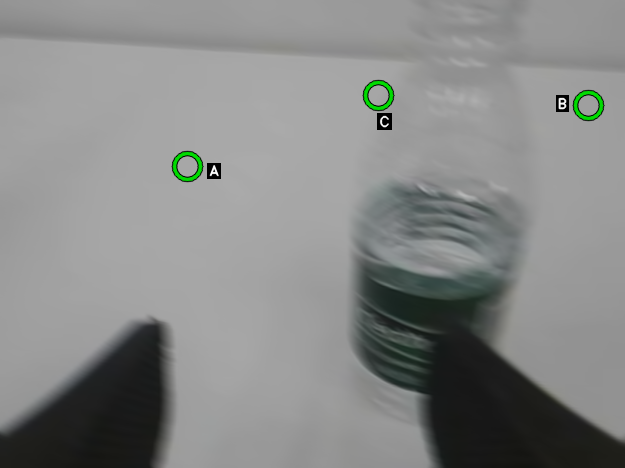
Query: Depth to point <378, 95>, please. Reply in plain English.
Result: Point <378, 95> has a depth from the camera of 19 inches.
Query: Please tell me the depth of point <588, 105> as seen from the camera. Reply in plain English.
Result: The picture puts point <588, 105> at a depth of 18 inches.
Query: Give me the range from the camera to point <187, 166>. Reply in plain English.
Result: In this image, the depth of point <187, 166> is roughly 17 inches.
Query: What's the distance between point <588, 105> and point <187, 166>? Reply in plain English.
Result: The estimated distance from point <187, 166> to point <588, 105> is 12 inches.
